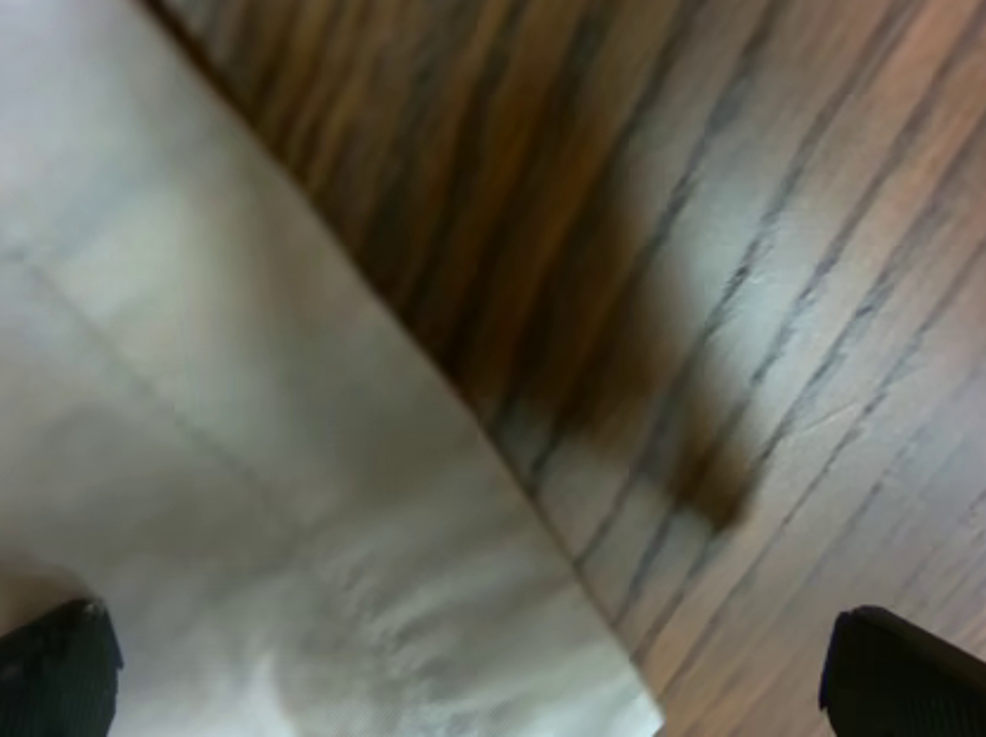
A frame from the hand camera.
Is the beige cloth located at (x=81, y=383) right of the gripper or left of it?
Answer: left
